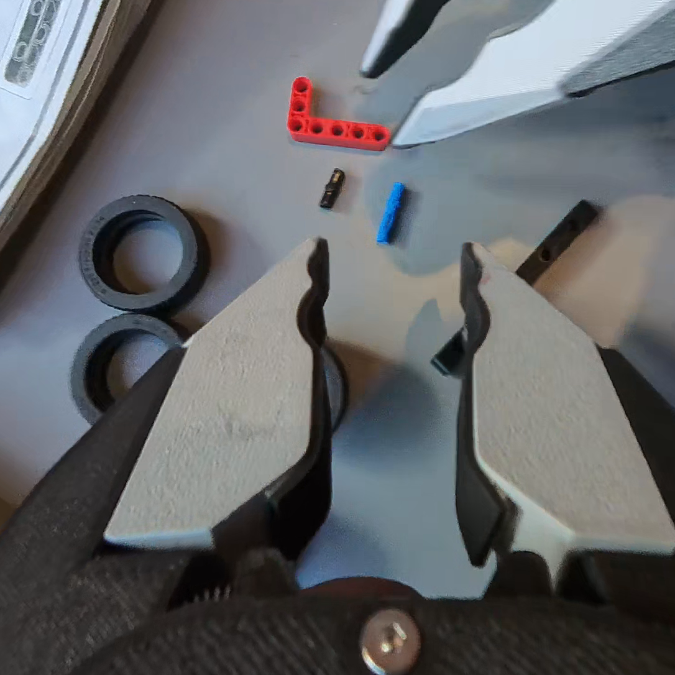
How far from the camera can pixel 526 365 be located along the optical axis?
8.7 centimetres

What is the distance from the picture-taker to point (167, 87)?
0.661 ft

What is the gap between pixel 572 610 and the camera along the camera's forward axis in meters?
0.05

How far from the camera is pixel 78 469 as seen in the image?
7.8 centimetres

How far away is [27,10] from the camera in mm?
178

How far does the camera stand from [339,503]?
190 mm

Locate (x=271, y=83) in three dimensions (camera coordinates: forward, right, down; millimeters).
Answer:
(198, -25, -104)

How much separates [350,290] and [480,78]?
0.09m

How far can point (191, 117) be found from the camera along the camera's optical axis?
0.657ft

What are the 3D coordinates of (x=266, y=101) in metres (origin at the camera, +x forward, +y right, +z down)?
(0.198, -0.027, -0.096)

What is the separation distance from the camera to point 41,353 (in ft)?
0.66

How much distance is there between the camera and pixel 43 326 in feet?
0.66

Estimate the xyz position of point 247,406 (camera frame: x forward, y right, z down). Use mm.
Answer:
(85, -13, 10)
